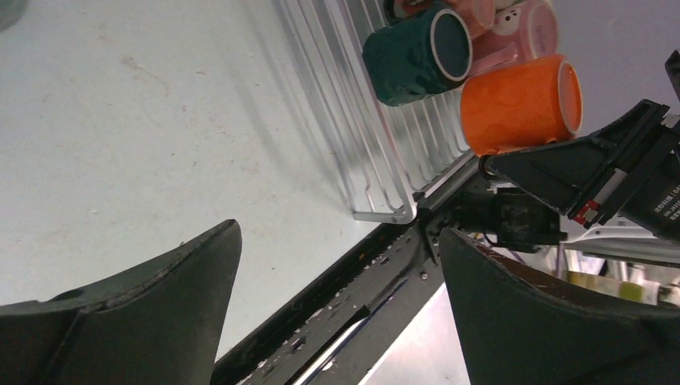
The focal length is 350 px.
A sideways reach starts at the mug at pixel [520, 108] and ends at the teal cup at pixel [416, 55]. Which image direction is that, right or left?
left

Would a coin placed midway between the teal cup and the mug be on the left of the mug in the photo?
yes

